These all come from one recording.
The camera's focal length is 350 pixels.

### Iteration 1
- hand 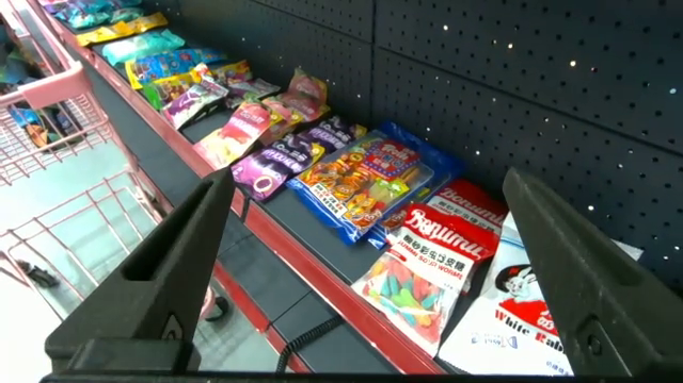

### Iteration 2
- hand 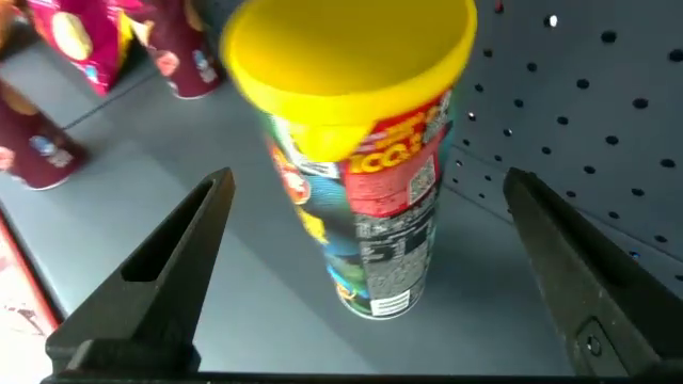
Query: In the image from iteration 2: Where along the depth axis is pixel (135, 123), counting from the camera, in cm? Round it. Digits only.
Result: 43
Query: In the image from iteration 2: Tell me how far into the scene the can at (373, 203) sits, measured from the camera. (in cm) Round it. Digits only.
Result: 12
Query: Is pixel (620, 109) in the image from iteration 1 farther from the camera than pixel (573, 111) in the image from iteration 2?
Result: Yes.
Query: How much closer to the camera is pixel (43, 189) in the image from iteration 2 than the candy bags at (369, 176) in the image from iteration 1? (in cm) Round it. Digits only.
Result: 19
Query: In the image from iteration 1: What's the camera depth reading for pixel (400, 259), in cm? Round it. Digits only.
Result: 46
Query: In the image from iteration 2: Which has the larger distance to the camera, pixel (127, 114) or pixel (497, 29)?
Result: pixel (127, 114)
